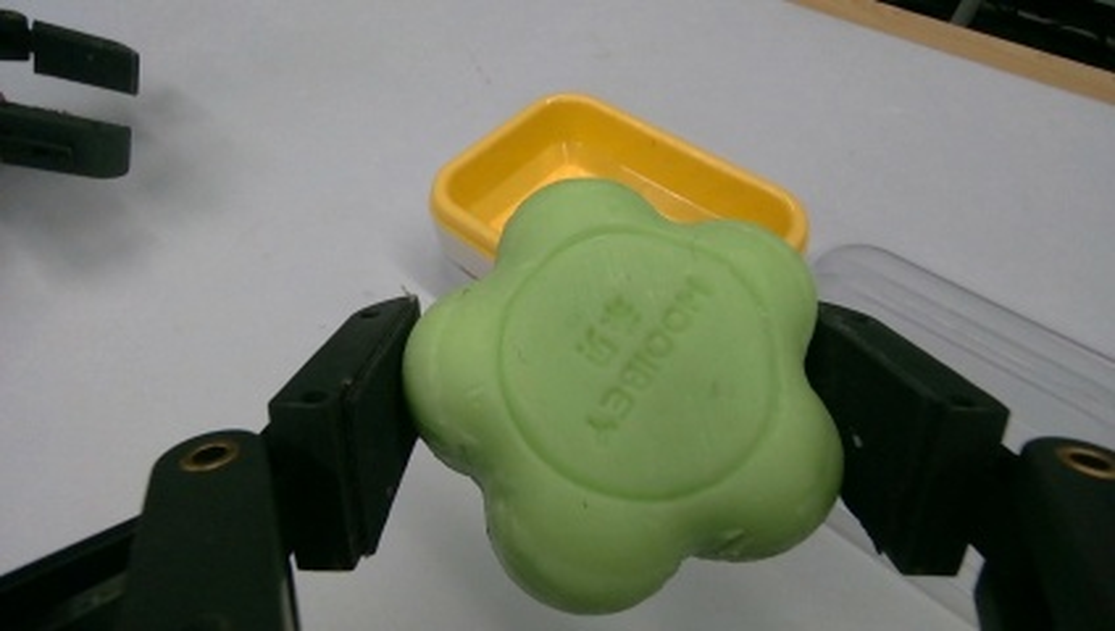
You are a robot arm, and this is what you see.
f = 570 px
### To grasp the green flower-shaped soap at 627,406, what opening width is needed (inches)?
2.2 inches

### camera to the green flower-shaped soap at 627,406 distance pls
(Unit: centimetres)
I'd say 7.0 centimetres.

